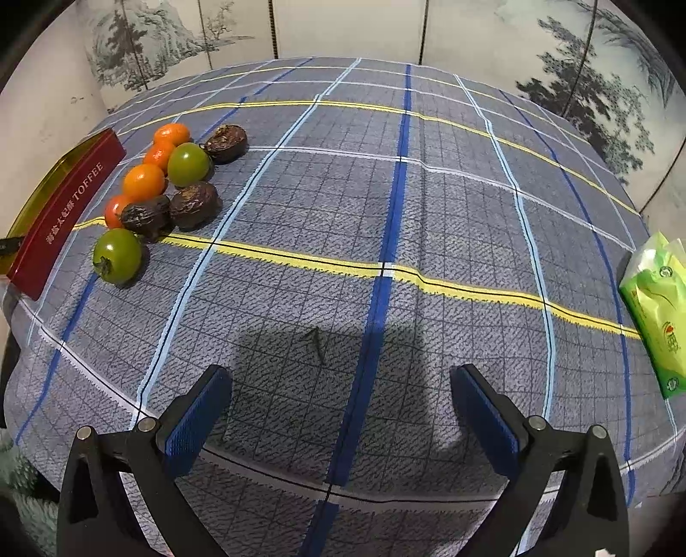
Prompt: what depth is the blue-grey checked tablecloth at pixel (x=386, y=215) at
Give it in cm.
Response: 15.4

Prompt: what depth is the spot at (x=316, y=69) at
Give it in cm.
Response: 34.6

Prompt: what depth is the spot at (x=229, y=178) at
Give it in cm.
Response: 17.9

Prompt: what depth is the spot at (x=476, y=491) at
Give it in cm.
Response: 7.8

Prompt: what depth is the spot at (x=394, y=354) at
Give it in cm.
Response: 11.4

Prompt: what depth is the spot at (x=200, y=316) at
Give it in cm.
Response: 12.5

